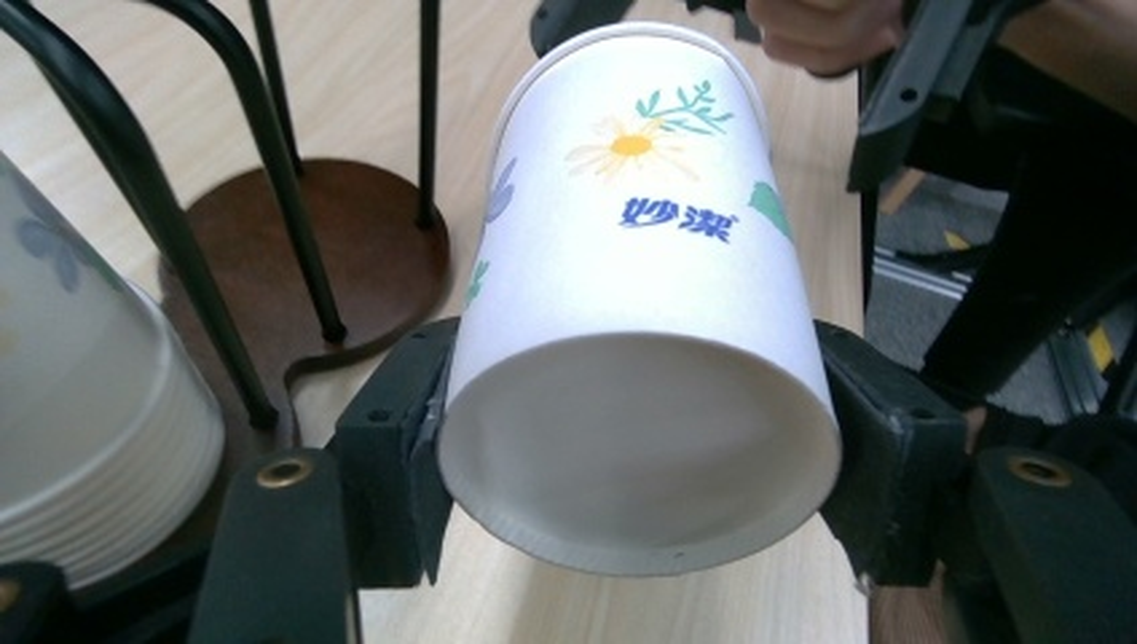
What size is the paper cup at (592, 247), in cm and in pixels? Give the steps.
Physical size ≈ 8.7 cm
Opposite edges: (548, 58), (668, 573)
Size in pixels = √((668 − 548)² + (573 − 58)²) = 529 px
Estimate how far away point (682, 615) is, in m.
0.178
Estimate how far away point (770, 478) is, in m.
0.072
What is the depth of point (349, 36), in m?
0.345
